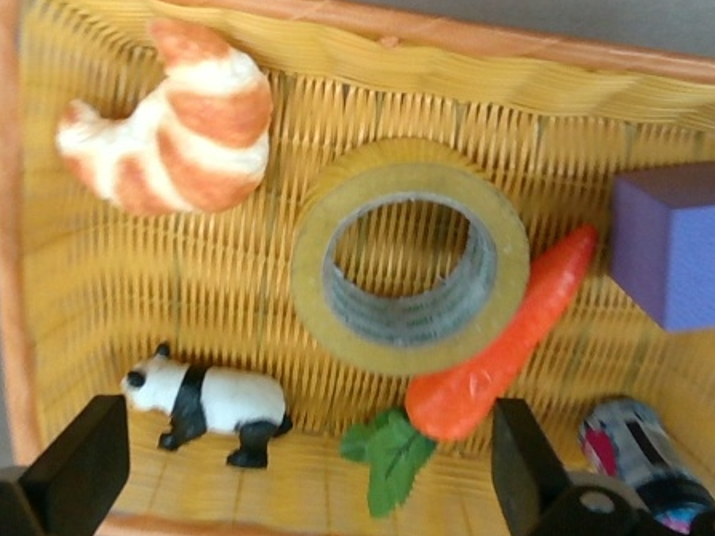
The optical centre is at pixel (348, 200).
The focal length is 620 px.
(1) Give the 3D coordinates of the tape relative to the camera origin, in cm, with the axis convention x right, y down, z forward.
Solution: (4.1, 6.6, 31.3)
